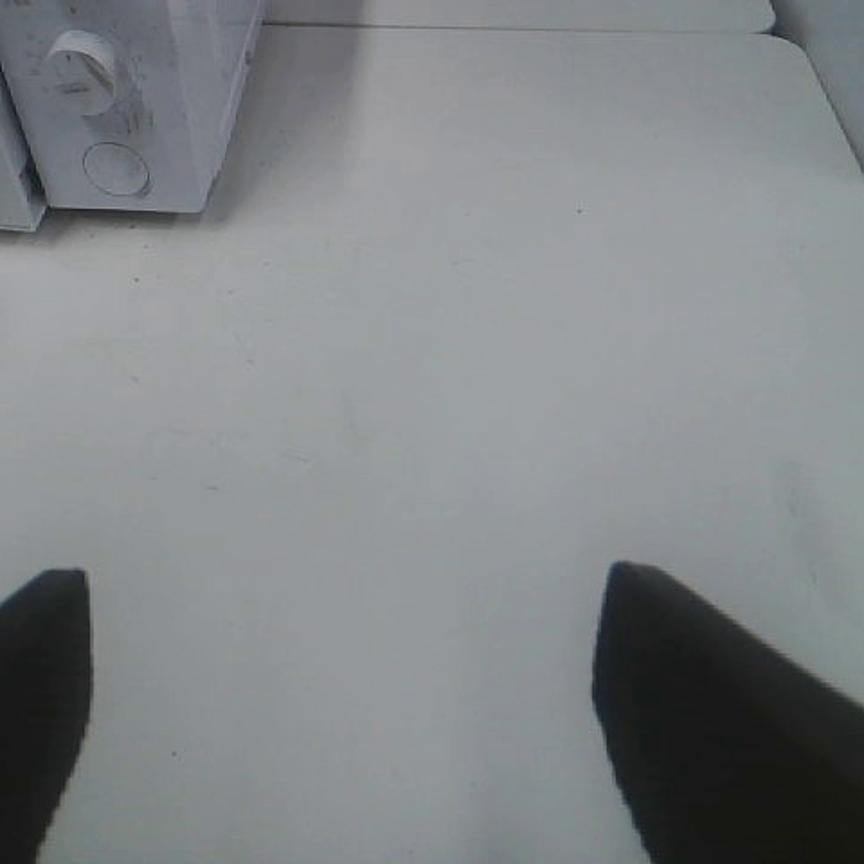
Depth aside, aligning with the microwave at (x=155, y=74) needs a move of 8.7 centimetres to the left and 6.1 centimetres up.
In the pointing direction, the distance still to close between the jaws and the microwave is 38.8 centimetres.
